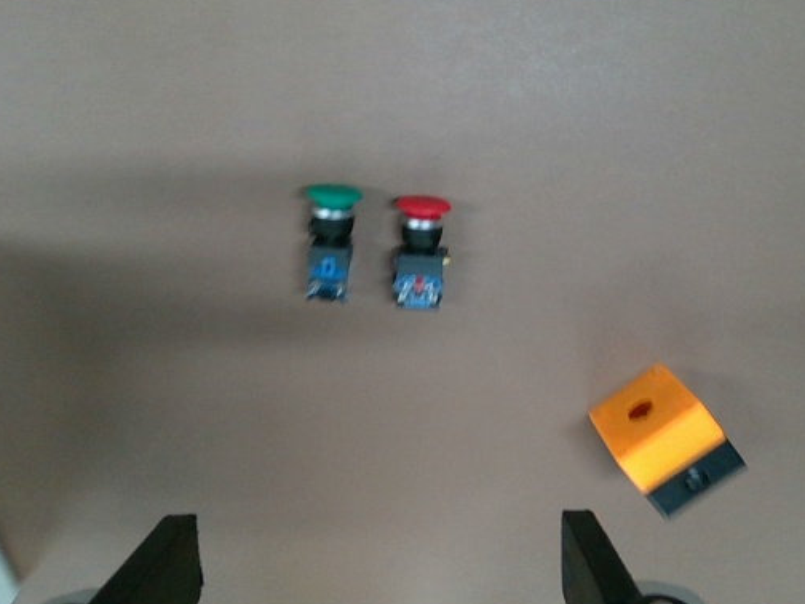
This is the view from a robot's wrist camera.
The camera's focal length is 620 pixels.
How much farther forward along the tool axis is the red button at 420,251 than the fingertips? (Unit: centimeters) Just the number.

28.7

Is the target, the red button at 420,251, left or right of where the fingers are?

right

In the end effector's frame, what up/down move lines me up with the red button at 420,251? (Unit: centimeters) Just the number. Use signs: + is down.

-6.0

